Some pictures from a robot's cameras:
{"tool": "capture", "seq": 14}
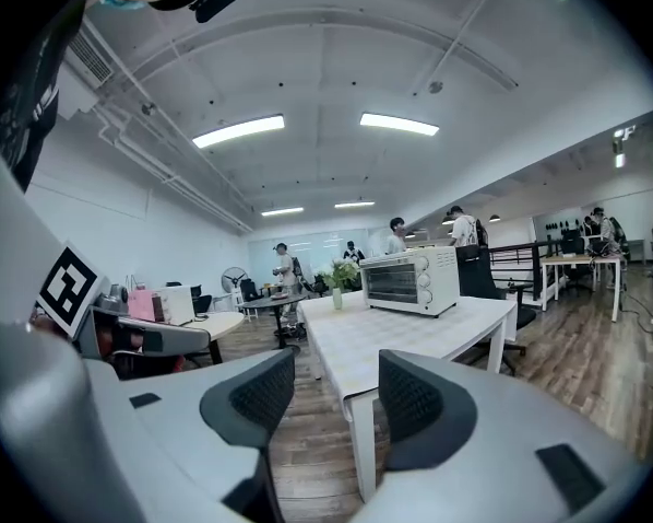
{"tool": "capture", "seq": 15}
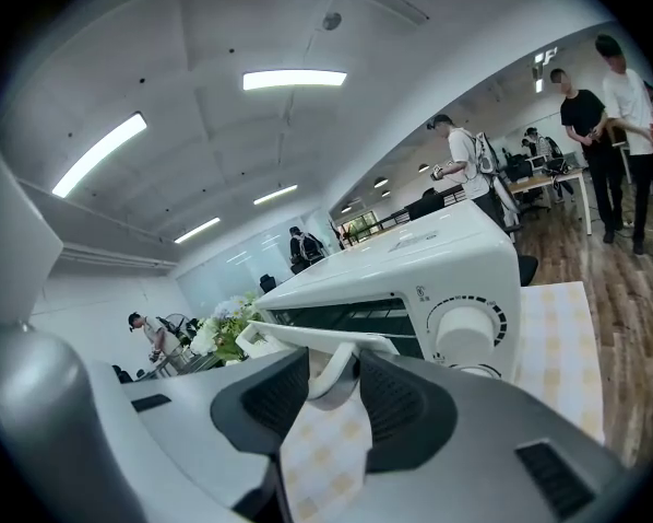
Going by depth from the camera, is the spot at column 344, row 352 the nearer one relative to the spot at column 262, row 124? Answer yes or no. Yes
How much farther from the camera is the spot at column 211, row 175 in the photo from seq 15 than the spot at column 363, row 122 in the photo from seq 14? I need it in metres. 1.61 meters
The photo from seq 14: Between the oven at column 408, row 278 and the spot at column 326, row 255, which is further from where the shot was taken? The spot at column 326, row 255
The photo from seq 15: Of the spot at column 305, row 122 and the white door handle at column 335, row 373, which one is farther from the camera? The spot at column 305, row 122
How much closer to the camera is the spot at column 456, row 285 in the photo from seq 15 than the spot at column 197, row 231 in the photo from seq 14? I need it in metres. 3.87 meters
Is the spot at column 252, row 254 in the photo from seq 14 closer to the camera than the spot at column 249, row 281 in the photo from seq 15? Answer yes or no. No
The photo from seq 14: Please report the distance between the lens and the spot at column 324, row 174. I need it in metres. About 5.38 meters
